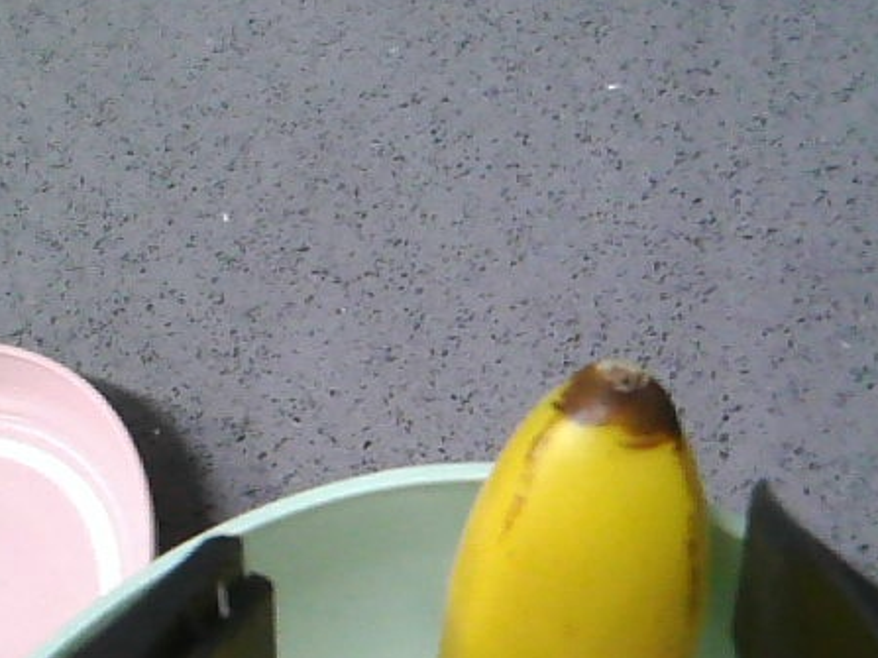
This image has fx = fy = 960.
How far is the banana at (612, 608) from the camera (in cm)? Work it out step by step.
Real size ≈ 3.5 cm
Edge pixels: (451, 583), (702, 622)
Size in pixels = √((702 - 451)² + (622 - 583)²) = 254 px
Distance from the camera = focal length · real size / size in pixels = 960 · 3.5 / 254 = 13.2 cm
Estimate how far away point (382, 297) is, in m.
0.324
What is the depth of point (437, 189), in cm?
34.8
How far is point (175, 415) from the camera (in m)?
0.313
